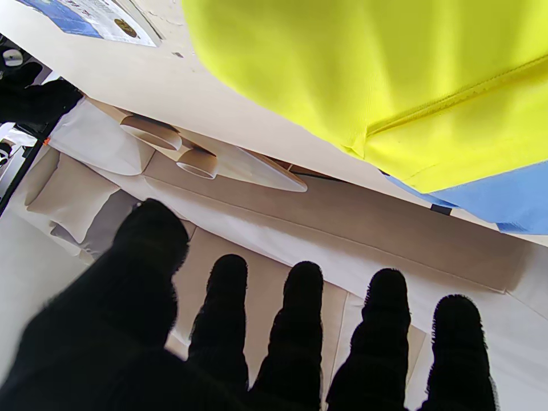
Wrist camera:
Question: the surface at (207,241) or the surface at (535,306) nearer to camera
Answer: surface at (535,306)

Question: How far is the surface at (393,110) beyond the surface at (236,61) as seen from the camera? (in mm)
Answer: 27

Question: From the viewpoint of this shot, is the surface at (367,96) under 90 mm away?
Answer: nope

